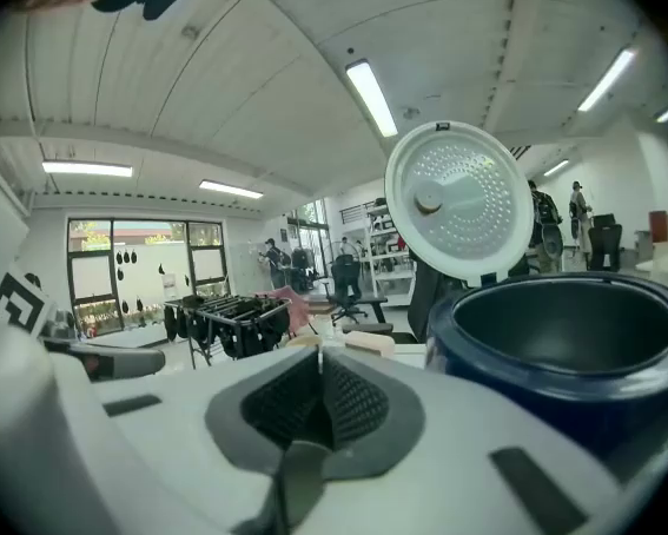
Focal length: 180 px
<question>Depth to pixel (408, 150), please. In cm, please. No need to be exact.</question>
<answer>around 25 centimeters</answer>
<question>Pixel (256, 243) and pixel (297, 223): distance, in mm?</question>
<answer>around 1538 millimeters</answer>
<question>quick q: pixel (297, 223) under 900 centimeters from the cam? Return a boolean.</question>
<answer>true</answer>
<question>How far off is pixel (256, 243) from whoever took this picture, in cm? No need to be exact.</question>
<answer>around 422 centimeters</answer>
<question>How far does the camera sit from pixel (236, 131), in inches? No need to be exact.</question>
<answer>around 67 inches</answer>
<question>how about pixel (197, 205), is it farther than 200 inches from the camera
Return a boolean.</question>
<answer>false</answer>
